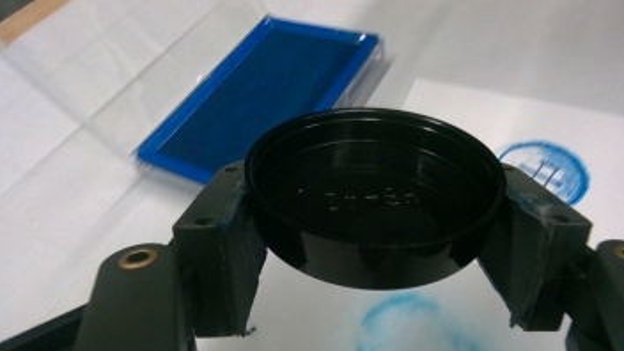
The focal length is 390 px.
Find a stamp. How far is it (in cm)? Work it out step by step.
Position in the image: (545, 160)
Endpoints: (517, 143), (587, 188)
Size in pixels = √((587 - 517)² + (188 - 143)²) = 83 px
Actual size ≈ 3.8 cm
Depth = focal length × actual size / size in pixels = 390 × 3.8 / 83 = 17.9 cm
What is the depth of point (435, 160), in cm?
8.4
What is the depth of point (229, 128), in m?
0.206
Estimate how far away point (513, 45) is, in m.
0.238
